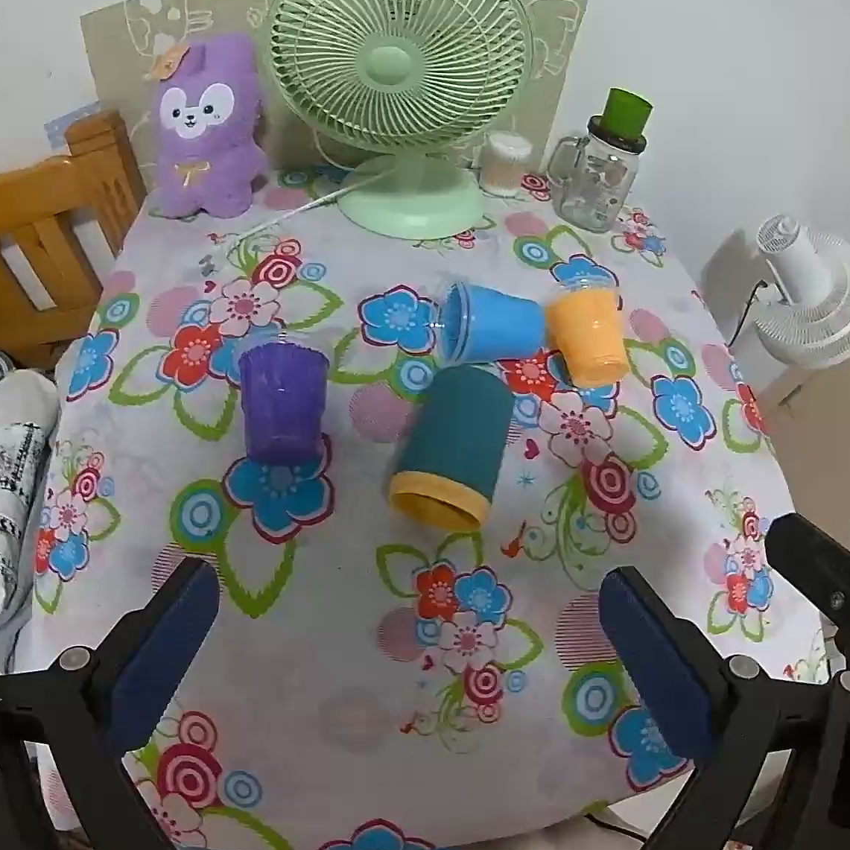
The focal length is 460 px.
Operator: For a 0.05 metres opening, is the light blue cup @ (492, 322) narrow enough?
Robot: no
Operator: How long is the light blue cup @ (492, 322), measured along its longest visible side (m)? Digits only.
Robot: 0.086
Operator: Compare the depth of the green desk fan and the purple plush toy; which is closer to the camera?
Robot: green desk fan
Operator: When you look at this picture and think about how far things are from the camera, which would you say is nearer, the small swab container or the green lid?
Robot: green lid
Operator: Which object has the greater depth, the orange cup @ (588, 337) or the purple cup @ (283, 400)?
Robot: orange cup
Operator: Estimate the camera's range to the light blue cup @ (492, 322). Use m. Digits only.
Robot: 0.345
